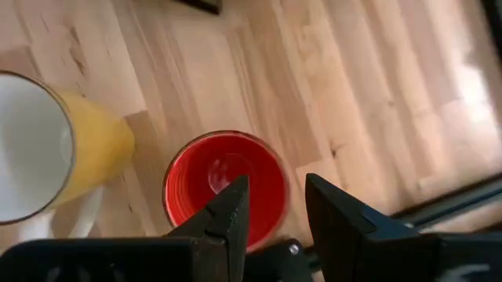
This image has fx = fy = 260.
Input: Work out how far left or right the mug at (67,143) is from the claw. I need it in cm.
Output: Probably 12.5 centimetres to the left.
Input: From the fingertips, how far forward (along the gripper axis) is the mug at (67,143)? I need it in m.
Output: That'd be 0.047 metres.
